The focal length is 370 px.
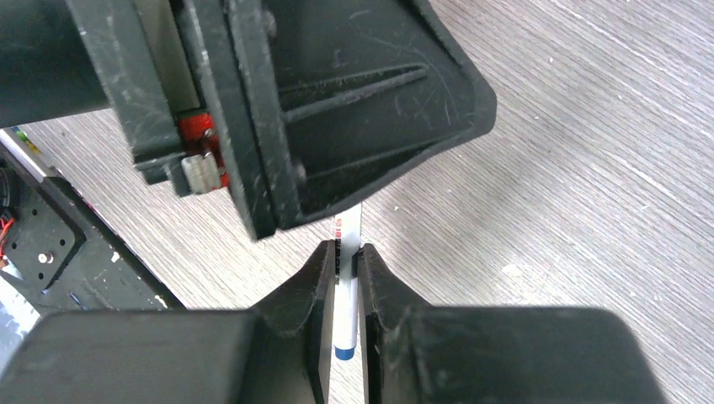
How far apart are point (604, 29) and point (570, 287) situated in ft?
0.51

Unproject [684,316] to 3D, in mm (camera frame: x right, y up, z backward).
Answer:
(190, -63, -206)

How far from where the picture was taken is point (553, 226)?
22.2 centimetres

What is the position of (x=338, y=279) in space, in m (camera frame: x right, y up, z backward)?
(-0.006, -0.028, -0.143)

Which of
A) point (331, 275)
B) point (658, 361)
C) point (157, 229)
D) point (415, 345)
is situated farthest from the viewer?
point (157, 229)

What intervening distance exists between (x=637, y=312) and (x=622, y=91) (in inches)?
5.12

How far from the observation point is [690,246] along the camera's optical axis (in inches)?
8.04

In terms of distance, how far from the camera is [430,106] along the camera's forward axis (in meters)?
0.10

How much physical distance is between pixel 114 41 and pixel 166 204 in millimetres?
251

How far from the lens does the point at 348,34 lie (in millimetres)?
82

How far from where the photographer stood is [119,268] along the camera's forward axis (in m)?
0.31

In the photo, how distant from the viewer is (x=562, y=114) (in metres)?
0.22

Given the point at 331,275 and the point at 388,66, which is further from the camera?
the point at 331,275

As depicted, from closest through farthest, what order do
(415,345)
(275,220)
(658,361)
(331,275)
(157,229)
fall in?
1. (415,345)
2. (275,220)
3. (331,275)
4. (658,361)
5. (157,229)

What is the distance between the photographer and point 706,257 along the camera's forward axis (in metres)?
0.20

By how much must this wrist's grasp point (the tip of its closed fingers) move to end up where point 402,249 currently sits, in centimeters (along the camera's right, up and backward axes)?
(3.6, -1.1, -9.7)

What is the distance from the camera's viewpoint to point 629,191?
8.30 inches

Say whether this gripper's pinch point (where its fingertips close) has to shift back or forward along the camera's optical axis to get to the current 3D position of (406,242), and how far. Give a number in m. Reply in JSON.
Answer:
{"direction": "forward", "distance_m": 0.096}

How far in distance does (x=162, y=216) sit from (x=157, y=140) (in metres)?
0.25

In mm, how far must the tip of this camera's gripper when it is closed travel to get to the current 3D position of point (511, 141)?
140

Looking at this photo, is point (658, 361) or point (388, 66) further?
point (658, 361)

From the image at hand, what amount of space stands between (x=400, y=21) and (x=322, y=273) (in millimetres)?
69

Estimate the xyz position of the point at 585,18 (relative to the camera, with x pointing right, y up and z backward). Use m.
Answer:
(0.138, 0.112, -0.213)

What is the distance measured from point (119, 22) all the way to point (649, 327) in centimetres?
28.1

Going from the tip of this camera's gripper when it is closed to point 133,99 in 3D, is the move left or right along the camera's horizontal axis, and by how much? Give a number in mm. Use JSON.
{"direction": "left", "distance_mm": 41}

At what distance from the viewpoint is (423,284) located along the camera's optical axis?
9.58 inches

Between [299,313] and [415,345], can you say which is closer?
[415,345]
